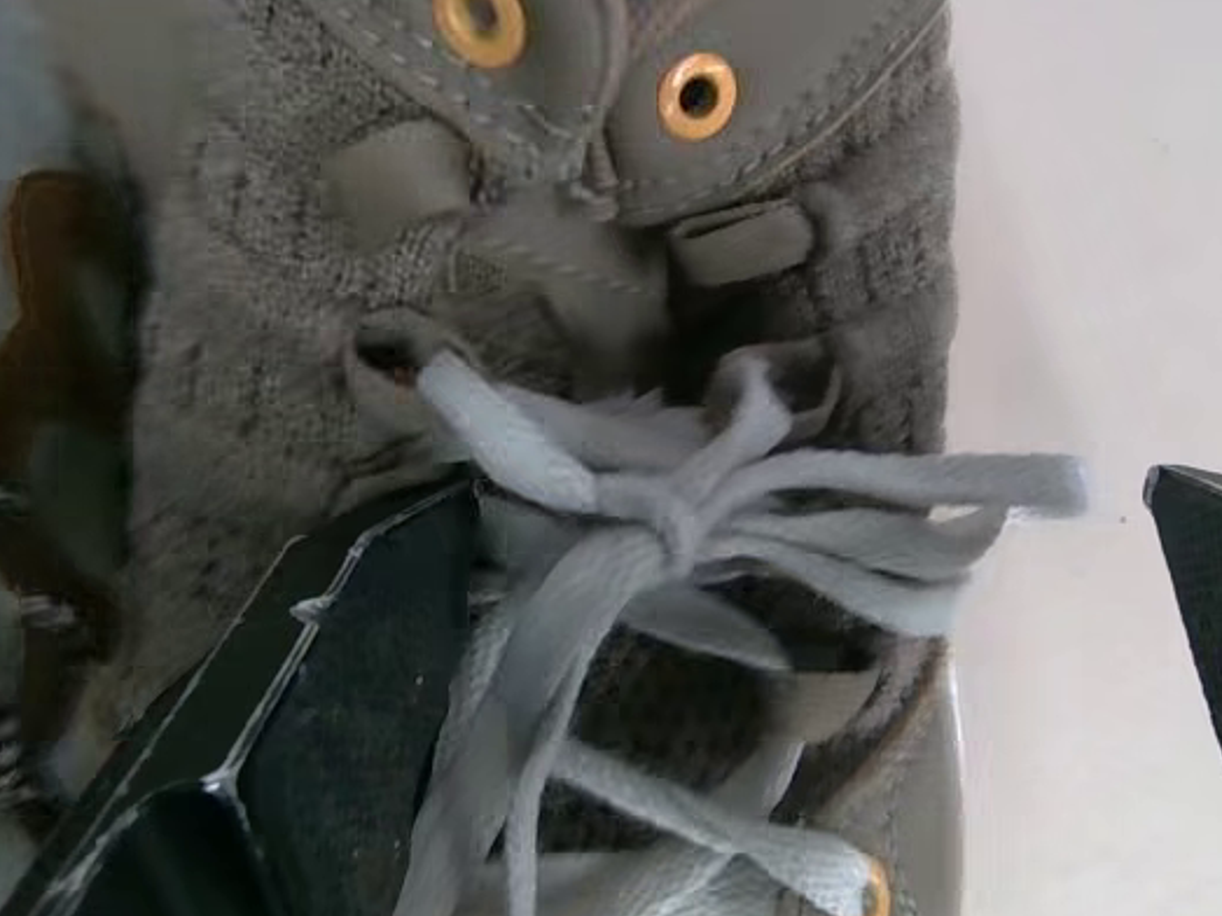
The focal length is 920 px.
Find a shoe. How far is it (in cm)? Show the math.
Location: (561, 199)
Endpoints: (139, 404), (942, 404)
Span in pixels = 942 - 139 = 803 px
True span ≈ 8.5 cm
Depth = focal length × true span / span in pixels = 920 × 8.5 / 803 = 9.7 cm
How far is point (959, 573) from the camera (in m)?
0.092
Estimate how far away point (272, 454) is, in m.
0.095
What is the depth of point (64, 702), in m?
0.100
